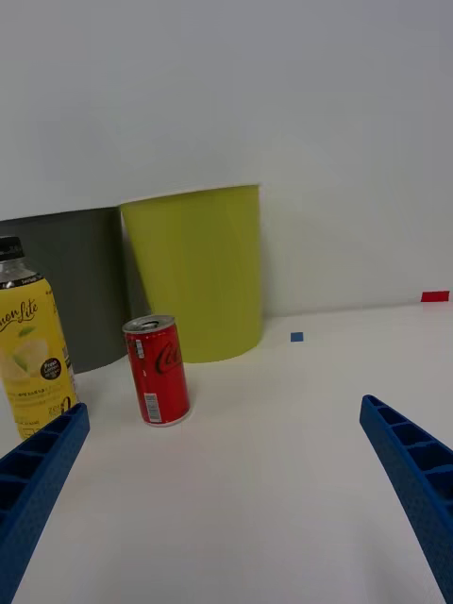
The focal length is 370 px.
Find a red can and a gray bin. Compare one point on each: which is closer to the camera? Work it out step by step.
Red can: pixel (158, 370), depth ≈ 35.8 cm
Gray bin: pixel (76, 283), depth ≈ 50.5 cm
Depths: 35.8 < 50.5
Closer to the camera: red can
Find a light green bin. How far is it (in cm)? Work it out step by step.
Pixel: (197, 273)
Opposite edges: (188, 192), (211, 361)
Size in the image = √((211 - 188)² + (361 - 192)²) = 171 px
True size ≈ 22.7 cm
Depth = focal length · true size / size in the image = 370 · 22.7 / 171 = 49.1 cm
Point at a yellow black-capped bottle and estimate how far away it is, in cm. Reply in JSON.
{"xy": [32, 354], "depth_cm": 34.4}
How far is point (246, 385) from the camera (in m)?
0.44
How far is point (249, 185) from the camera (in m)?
0.47
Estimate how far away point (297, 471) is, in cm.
29.4
